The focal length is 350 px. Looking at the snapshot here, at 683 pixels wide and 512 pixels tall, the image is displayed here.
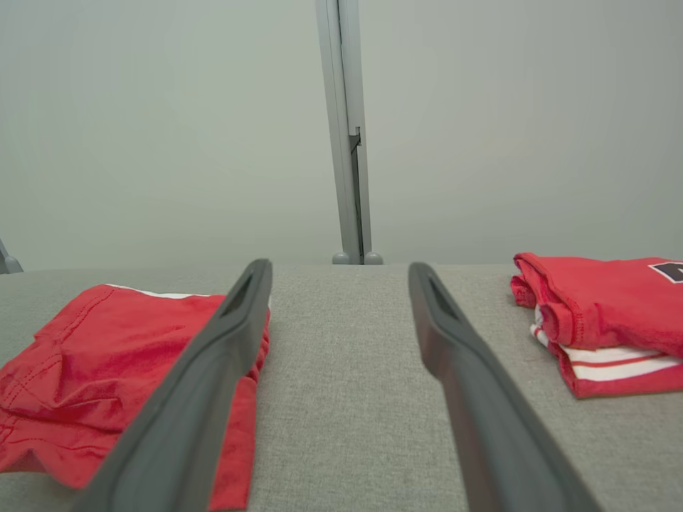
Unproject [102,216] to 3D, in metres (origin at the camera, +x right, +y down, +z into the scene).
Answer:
(-0.593, -0.099, 0.860)

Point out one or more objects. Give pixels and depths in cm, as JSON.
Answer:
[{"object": "jersey", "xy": [637, 313], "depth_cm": 25.6}, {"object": "garment", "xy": [104, 363], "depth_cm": 23.0}]

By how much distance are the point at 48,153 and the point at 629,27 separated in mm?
1188

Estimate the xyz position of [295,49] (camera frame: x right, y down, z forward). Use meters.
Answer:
(-0.083, -0.372, 0.619)

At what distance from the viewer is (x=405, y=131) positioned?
647 mm

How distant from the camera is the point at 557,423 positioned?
22.4 centimetres

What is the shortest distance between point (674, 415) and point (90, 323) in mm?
419

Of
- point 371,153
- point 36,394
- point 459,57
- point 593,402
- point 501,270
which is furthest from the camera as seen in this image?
point 371,153

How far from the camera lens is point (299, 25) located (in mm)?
600

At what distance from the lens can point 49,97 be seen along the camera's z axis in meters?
0.74

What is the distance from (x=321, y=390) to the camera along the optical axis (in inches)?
10.43

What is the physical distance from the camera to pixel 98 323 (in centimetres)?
26.8

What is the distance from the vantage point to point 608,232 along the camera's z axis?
2.167 ft

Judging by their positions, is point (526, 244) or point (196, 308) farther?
point (526, 244)

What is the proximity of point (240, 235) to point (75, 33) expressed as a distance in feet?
1.69

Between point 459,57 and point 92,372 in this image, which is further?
point 459,57

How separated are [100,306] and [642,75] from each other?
805mm

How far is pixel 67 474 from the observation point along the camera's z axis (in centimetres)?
17.7
